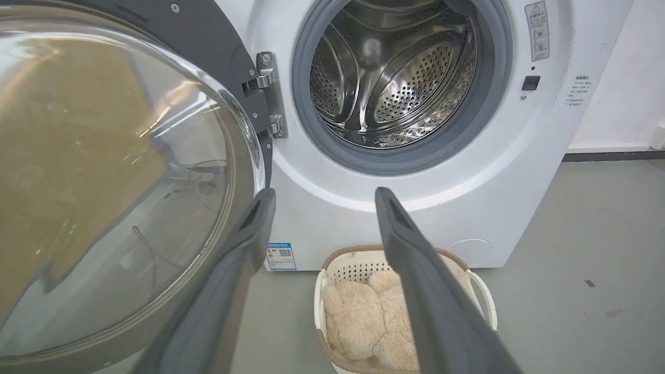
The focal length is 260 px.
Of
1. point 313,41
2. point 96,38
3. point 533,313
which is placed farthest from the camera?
point 533,313

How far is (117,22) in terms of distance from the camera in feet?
0.66

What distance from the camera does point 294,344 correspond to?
54.6 cm

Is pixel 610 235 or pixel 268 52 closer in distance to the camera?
pixel 268 52

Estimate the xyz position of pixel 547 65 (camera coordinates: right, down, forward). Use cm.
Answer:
(32.9, -17.5, 36.6)

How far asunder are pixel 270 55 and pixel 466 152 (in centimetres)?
37.6

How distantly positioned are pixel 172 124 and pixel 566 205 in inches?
43.87

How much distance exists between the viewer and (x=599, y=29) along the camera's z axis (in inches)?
12.53

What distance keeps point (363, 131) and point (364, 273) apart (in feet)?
1.51

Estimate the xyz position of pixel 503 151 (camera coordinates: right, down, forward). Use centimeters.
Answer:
(31.6, -5.2, 45.3)

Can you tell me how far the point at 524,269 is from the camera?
2.117ft

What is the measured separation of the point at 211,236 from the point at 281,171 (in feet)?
0.62

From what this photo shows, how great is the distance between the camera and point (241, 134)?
25.1 cm

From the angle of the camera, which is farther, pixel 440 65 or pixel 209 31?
pixel 440 65

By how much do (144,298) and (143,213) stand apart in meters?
0.11

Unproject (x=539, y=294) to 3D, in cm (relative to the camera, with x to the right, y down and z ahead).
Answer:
(50.8, 27.6, 58.8)

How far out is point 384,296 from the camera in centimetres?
49.9

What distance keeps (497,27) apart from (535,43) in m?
0.07

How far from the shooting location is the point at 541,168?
44.9 cm

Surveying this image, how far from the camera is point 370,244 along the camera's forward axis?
582mm

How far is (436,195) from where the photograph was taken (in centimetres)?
51.0

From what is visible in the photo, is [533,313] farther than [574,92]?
Yes

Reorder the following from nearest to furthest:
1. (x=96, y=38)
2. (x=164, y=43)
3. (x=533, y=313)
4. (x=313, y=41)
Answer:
(x=96, y=38) → (x=164, y=43) → (x=313, y=41) → (x=533, y=313)
